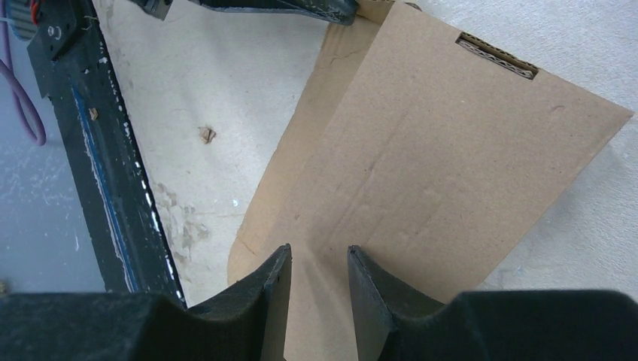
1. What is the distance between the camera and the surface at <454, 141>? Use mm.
123 mm
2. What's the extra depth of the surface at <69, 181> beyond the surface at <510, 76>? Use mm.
249 mm
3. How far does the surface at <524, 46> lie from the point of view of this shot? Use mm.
152 mm
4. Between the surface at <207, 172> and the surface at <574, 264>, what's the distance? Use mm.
244 mm
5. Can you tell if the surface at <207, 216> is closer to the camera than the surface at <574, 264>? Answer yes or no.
no
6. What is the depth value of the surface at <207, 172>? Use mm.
263 mm
